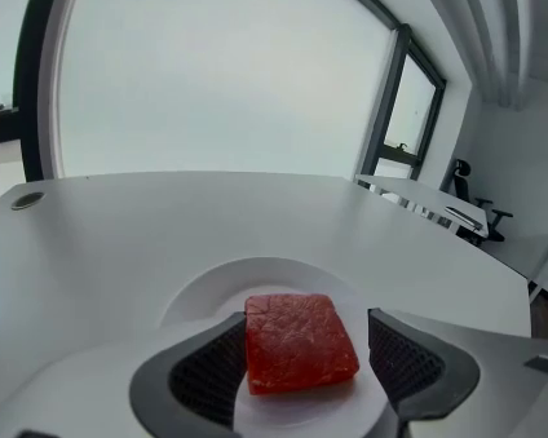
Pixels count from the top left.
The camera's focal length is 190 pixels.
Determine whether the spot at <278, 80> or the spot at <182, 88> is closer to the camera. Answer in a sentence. When the spot at <278, 80> and the spot at <182, 88> are compared by distance to the camera, the closer is the spot at <182, 88>.
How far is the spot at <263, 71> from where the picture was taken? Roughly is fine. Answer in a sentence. From where the picture was taken, the spot at <263, 71> is about 71 cm away.
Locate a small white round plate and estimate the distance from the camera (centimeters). <238, 281>, 22 cm
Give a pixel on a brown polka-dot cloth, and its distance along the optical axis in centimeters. I can't tell, because I don't see any brown polka-dot cloth.
